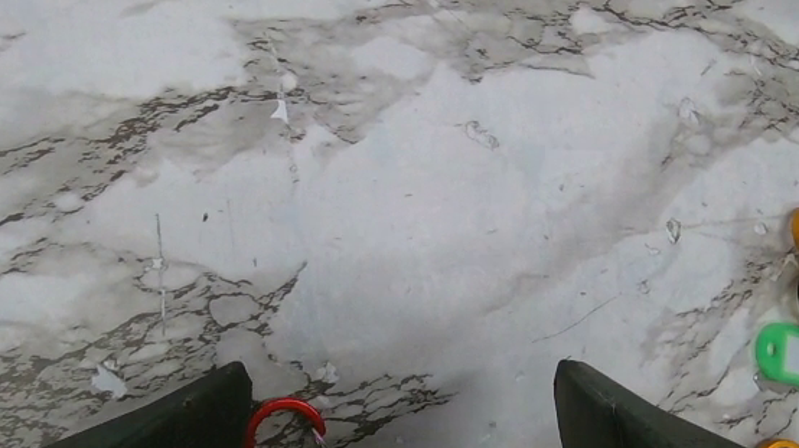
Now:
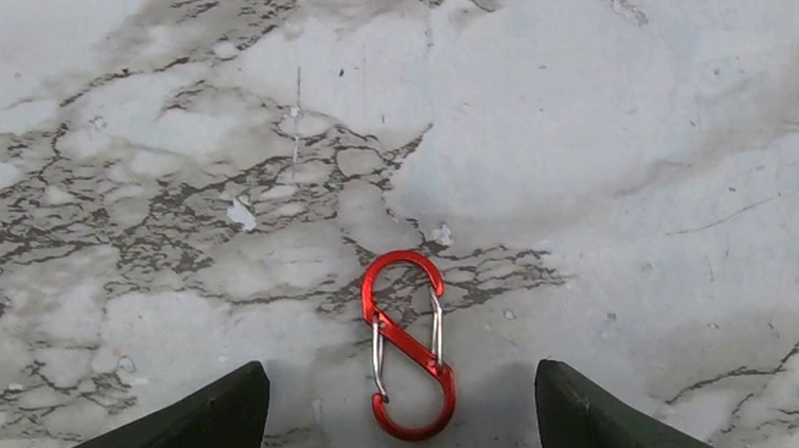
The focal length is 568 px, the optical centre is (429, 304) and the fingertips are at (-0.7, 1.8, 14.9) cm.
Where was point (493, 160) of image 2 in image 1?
[370, 292]
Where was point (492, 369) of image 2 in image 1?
out of view
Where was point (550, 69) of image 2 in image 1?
[415, 197]
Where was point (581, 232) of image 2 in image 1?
[459, 351]
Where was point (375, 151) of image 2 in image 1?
[250, 297]
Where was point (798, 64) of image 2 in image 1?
[625, 175]
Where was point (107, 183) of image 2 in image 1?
out of view
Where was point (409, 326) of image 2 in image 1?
out of view
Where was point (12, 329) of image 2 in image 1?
out of view
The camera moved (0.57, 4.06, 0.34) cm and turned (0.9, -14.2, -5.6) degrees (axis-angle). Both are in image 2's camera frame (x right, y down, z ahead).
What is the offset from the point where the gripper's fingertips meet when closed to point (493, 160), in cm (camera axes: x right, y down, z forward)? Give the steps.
Match in image 1: (370, 292)
Lens distortion: small
Corrected for the turn = (370, 292) rotated by (-0.9, 14.2, 5.6) degrees = (512, 302)
Parallax in y = 302 - 160 = 142 px
Pixels from centre = 302 - 304 = -2 px
Depth = (focal length × move down - pixels from centre × move ahead) / parallax = (568 × 4.06 - (-2) × 0.34) / 142 = (2306.08 - (-0.68)) / 142 = 2306.76 / 142 = 16.2 cm
Right of the camera = (x - centre x) × depth / focal length = (493 - 429) × 16.2 / 568 = 1.8 cm
Down from the camera = (y - centre y) × depth / focal length = (160 - 304) × 16.2 / 568 = -4.1 cm
From the fingertips = (right, down, depth) - fingertips = (1.8, -4.1, 16.2) - (-0.7, 1.8, 14.9) = (2.5, -5.9, 1.3) cm
Between the fingers? no
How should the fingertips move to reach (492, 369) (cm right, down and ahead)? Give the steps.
Match in image 1: out of view, so can't triangulate
Depth ≈ 15.8 cm
Right of the camera = (x - centre x) × depth / focal length = (492 - 429) × 15.8 / 568 = 1.8 cm
Down from the camera = (y - centre y) × depth / focal length = (369 - 304) × 15.8 / 568 = 1.8 cm
From the fingertips = (right, down, depth) - fingertips = (1.8, 1.8, 15.8) - (-0.7, 1.8, 14.9) = (2.5, 0.0, 0.9) cm
Between the fingers? maybe
